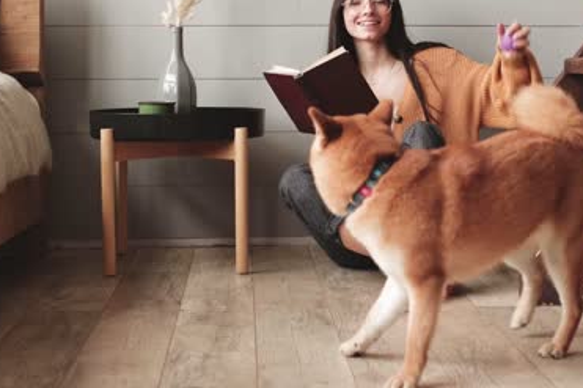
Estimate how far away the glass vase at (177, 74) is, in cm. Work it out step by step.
Edges: (172, 26), (190, 111)
True span ≈ 25.3 cm
Span in pixels = √((190 − 172)² + (111 − 26)²) = 87 px
Focal length ≈ 840 px
Distance = focal length × true span / span in pixels = 840 × 25.3 / 87 = 244.3 cm
